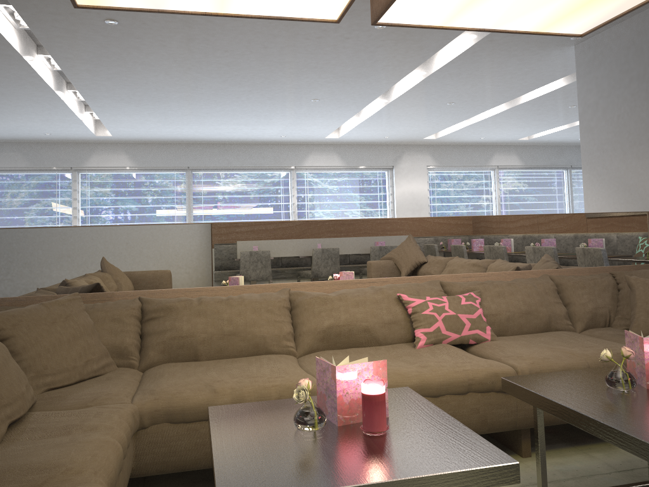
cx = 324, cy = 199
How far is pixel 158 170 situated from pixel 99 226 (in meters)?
6.64

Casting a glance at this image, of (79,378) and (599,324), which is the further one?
(599,324)

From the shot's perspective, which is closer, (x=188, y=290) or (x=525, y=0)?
(x=525, y=0)

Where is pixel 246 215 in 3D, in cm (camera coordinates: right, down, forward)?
(-131, 28, 948)

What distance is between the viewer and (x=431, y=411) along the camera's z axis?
1.61 m

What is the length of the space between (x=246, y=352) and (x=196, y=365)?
23 cm

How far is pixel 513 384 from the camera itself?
1.88 m

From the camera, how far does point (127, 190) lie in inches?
357

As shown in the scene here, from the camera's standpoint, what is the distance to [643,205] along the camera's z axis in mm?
4158

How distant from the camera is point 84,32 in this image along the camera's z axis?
4.19 meters

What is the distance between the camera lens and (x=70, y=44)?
14.6ft

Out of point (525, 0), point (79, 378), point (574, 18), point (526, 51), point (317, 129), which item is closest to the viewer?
point (79, 378)

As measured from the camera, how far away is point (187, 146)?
30.1 feet

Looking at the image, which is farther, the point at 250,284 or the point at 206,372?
the point at 250,284

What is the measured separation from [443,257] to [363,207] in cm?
685

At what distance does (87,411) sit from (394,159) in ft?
28.1

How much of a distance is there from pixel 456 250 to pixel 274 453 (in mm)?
2018

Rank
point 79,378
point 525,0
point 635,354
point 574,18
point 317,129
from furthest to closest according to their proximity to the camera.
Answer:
point 317,129 > point 574,18 > point 525,0 > point 79,378 > point 635,354

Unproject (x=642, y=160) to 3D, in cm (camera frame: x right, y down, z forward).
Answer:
(236, -29, 416)

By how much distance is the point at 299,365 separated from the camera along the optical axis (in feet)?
7.92

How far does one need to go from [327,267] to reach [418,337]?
0.63 meters

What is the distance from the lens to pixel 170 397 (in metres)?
1.95

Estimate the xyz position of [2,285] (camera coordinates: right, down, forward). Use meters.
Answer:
(-1.49, 0.40, 2.59)
